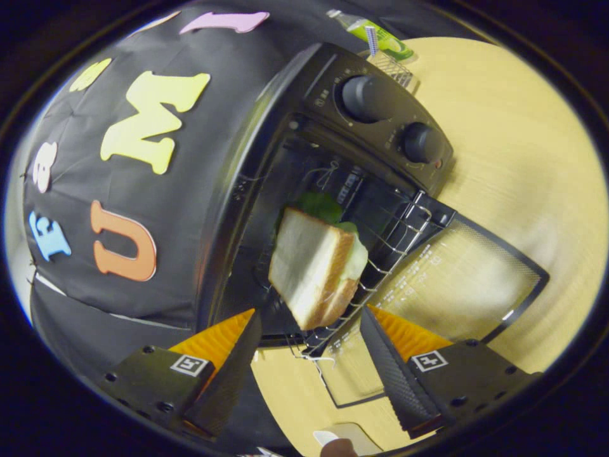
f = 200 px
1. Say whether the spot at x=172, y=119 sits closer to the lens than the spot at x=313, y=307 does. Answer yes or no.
no
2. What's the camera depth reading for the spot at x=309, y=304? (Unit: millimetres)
157 millimeters or so.
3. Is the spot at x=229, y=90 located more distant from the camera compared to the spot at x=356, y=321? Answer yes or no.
yes
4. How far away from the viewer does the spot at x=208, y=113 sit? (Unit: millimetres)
Looks like 428 millimeters.
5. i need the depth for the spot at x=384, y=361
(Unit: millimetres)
It's roughly 81 millimeters from the lens.
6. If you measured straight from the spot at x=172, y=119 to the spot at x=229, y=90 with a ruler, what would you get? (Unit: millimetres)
I'd say 184 millimeters.
